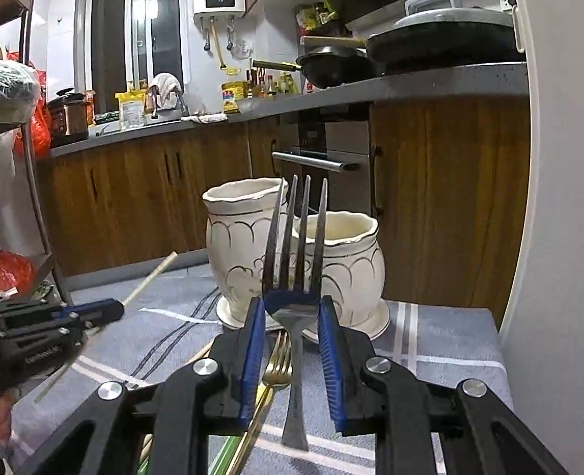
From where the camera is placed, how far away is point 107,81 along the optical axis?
1.705 metres

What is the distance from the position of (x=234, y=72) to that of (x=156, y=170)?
34.61 inches

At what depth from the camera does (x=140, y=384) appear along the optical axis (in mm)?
253

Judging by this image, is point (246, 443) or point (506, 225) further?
point (506, 225)

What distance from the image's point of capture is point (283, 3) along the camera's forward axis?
1571 millimetres

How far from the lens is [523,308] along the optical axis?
0.261 metres

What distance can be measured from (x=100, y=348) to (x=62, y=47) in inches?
81.10

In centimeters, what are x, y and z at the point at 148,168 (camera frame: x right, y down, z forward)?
(-71.5, -34.0, 142.7)

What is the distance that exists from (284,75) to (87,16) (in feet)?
5.129

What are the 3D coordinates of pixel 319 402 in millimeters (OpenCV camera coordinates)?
(23, 136, 232)

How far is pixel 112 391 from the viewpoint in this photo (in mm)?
64

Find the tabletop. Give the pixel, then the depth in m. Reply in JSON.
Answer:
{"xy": [440, 356], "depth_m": 0.259}

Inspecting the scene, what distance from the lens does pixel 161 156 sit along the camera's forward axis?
4.703 feet

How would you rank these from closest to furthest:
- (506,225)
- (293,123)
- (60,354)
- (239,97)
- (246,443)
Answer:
(60,354) < (246,443) < (506,225) < (293,123) < (239,97)

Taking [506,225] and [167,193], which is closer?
[506,225]

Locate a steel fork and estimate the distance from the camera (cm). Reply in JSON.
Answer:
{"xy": [293, 307], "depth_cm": 12.4}

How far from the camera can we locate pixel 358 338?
3.75 inches

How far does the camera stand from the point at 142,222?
1.496 m

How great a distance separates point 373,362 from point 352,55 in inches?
48.61
